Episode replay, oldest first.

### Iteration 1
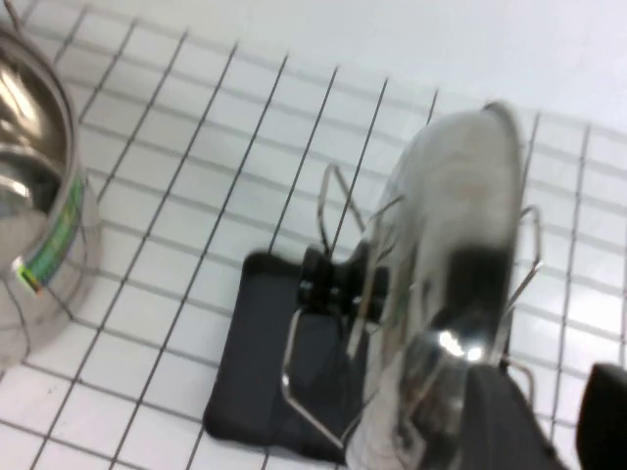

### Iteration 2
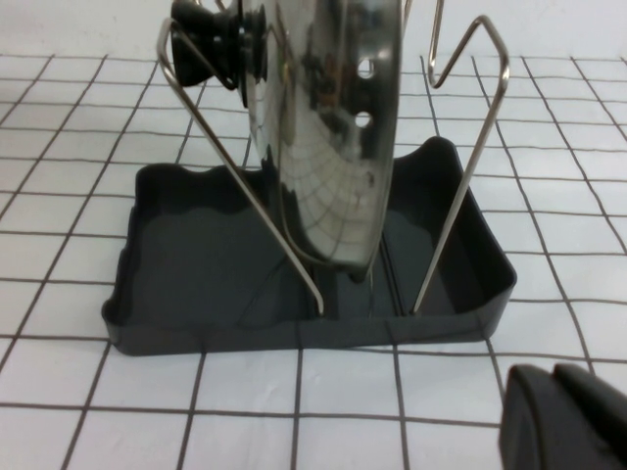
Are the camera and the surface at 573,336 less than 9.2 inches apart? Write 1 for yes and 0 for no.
0
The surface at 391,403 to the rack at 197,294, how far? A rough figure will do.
about 5 inches
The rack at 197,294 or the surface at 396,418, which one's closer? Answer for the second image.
the surface at 396,418
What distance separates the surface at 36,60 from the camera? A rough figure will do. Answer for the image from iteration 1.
about 15 inches
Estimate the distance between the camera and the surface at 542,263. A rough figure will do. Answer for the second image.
about 14 inches
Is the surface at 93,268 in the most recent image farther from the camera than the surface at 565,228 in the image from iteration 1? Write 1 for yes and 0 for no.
0
